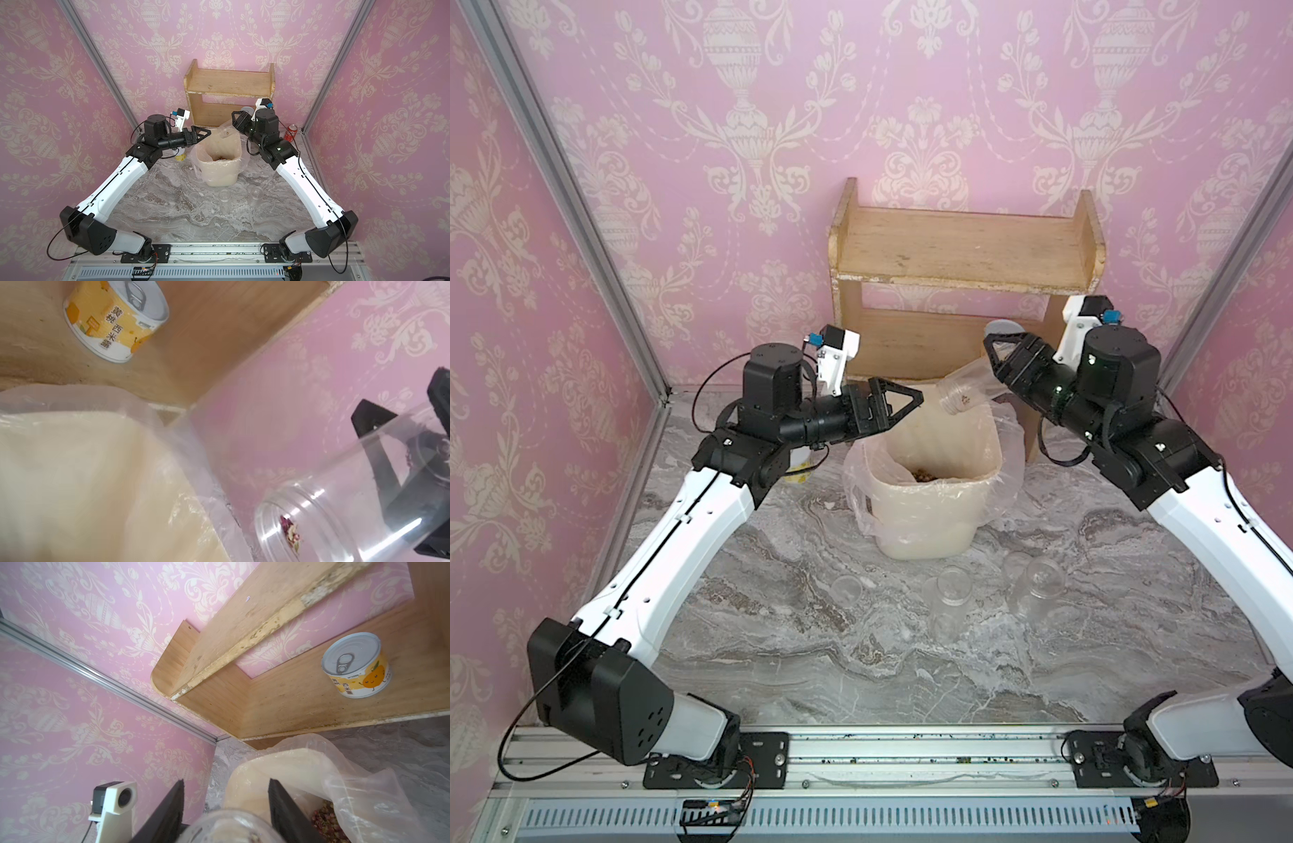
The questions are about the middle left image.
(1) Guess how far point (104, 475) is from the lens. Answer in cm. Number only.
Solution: 27.4
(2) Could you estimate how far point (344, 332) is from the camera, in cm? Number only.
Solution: 71.2
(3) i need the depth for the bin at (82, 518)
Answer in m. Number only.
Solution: 0.303
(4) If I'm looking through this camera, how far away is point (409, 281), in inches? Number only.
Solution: 25.7
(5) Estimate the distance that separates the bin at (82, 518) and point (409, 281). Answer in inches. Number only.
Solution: 26.1
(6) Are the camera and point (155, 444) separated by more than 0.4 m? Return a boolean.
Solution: false
